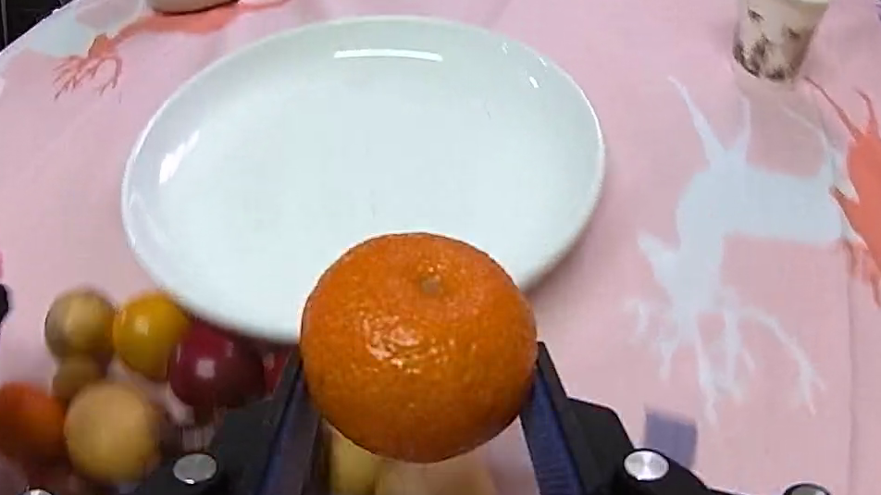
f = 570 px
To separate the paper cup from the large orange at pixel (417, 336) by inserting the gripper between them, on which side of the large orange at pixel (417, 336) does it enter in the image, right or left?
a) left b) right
b
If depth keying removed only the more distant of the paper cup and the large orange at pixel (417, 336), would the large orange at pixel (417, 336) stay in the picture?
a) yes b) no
a
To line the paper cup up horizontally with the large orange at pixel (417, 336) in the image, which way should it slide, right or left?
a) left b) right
a
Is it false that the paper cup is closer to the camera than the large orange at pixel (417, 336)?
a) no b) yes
b
